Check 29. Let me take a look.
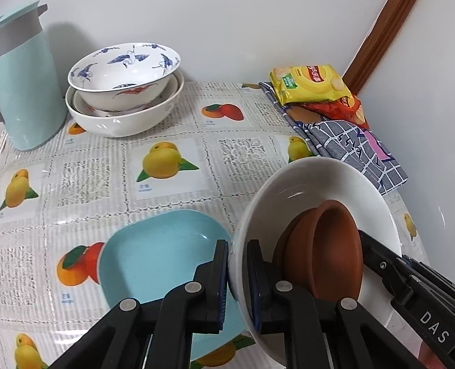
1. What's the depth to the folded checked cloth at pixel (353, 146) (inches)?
15.3 inches
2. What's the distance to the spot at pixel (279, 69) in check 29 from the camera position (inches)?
17.1 inches
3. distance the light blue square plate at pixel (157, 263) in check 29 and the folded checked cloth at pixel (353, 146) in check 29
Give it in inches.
16.7 inches
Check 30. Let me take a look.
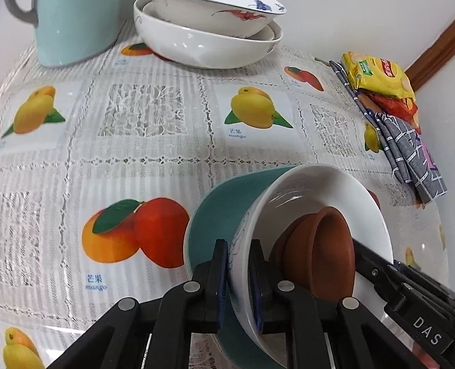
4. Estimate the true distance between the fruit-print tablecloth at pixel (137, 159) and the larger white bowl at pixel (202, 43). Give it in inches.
4.9 inches
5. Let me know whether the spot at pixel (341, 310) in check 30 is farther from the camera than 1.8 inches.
Yes
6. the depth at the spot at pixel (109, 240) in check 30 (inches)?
5.1 inches
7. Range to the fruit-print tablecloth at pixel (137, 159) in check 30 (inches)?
6.3 inches
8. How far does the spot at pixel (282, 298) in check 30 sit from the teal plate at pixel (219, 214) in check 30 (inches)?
2.3 inches
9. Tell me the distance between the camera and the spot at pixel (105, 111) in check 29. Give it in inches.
9.6 inches
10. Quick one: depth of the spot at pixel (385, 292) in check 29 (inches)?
3.9 inches
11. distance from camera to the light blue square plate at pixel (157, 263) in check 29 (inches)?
8.0 inches
